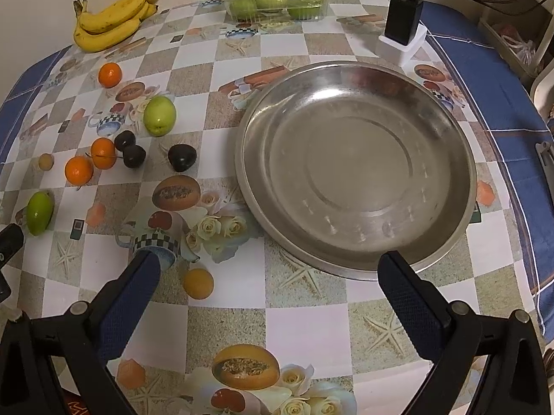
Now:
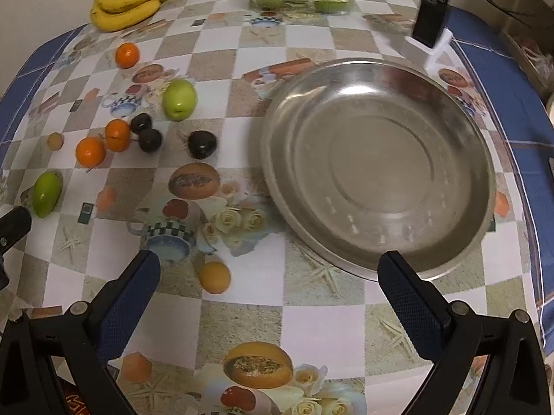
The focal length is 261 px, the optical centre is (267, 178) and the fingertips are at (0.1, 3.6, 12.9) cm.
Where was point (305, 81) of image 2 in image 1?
[276, 88]
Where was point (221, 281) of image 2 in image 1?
[204, 286]
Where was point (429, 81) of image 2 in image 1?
[403, 78]
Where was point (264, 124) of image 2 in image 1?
[238, 133]
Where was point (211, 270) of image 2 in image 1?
[194, 277]
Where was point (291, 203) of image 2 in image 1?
[266, 208]
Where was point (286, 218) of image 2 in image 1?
[261, 224]
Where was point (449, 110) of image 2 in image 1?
[423, 104]
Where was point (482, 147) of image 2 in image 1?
[459, 138]
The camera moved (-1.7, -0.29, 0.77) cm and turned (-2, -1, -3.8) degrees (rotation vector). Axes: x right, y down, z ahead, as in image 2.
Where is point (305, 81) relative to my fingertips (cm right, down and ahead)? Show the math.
In image 1: (276, 88)
Lens distortion: small
Without the rotation = (276, 88) rotated by (2, 1, 3.8) degrees = (287, 79)
Parallax in x = 287 − 305 = -18 px
Pixels from centre = 287 − 267 = 20 px
Depth = (focal length × move right − pixels from centre × move ahead) / parallax = (261 × (-1.7) − 20 × 0.77) / (-18) = (-443.7 − 15.4) / (-18) = -459.1 / (-18) = 25.5 cm
Right of the camera ≈ 4.0 cm
Down from the camera ≈ -10.1 cm
From the fingertips = (right, down, depth) − fingertips = (4.0, -10.1, 25.5) − (0.1, 3.6, 12.9) = (3.9, -13.7, 12.6) cm
Between the fingers? no
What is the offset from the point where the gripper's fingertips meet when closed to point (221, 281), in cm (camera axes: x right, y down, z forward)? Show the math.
In image 1: (204, 286)
Lens distortion: too large to triangulate
Depth by eye ≈ 18.5 cm
Right of the camera ≈ -3.5 cm
Down from the camera ≈ 7.8 cm
From the fingertips = (right, down, depth) − fingertips = (-3.5, 7.8, 18.5) − (0.1, 3.6, 12.9) = (-3.6, 4.2, 5.6) cm
Between the fingers? no
